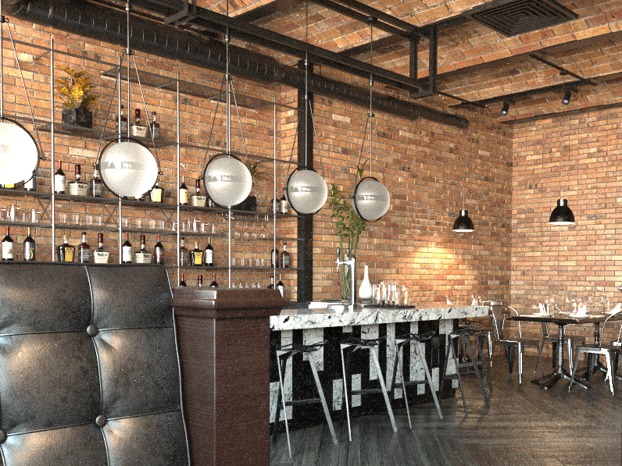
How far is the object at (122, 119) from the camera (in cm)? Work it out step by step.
Opposite edges: (122, 104), (123, 138)
Physical size: about 30.0 cm
Size in pixels = sqrt((123 - 122)^2 + (138 - 104)^2) = 34 px
Focal length: about 690 px
Depth = focal length * physical size / size in pixels = 690 * 30.0 / 34 = 608.8 cm
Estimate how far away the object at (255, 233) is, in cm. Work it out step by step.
Opposite edges: (257, 220), (254, 243)
Physical size: about 24.2 cm
Size in pixels = sqrt((257 - 254)^2 + (243 - 220)^2) = 23 px
Depth = focal length * physical size / size in pixels = 690 * 24.2 / 23 = 726.0 cm
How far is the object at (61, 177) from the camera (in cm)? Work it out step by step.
Opposite edges: (60, 160), (60, 194)
Physical size: about 27.9 cm
Size in pixels = 194 - 160 = 34 px
Depth = focal length * physical size / size in pixels = 690 * 27.9 / 34 = 566.2 cm
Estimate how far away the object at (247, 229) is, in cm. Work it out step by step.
Opposite edges: (247, 220), (246, 240)
Physical size: about 20.2 cm
Size in pixels = sqrt((247 - 246)^2 + (240 - 220)^2) = 20 px
Depth = focal length * physical size / size in pixels = 690 * 20.2 / 20 = 696.9 cm
